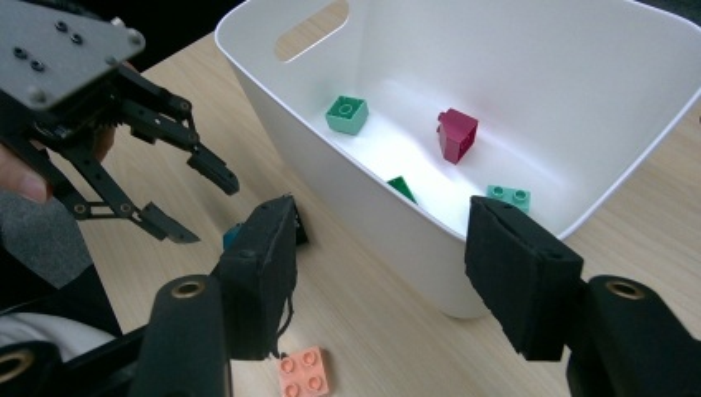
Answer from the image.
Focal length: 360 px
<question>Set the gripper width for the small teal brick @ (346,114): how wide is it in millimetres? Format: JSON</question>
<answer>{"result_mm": 37}</answer>
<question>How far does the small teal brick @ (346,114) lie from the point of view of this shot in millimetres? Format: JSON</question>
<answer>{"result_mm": 360}</answer>
